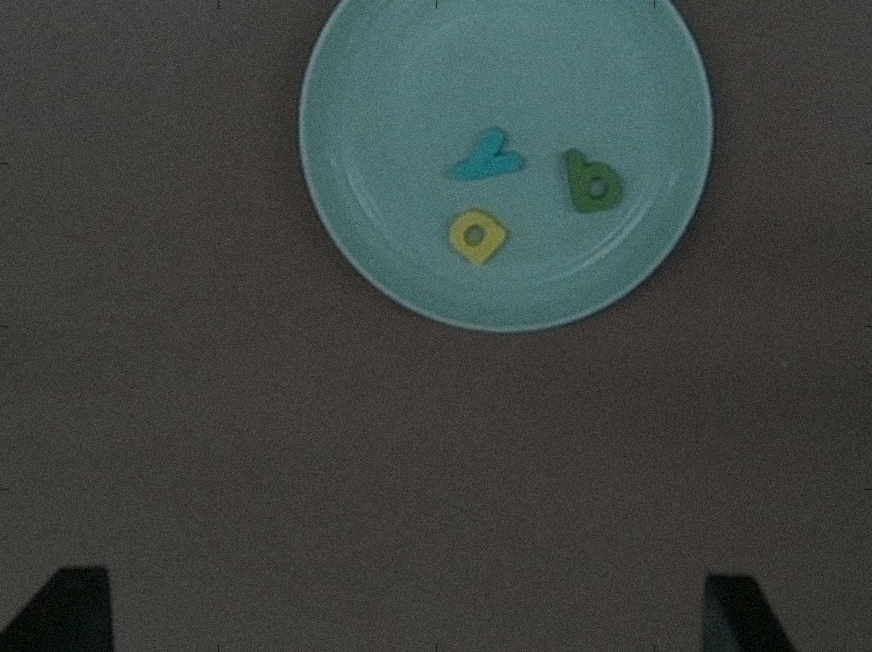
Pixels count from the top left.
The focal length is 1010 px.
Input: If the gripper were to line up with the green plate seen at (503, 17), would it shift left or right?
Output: right
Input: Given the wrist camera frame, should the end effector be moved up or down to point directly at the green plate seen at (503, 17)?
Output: up
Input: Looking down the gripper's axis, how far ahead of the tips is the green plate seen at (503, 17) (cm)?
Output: 34.5 centimeters
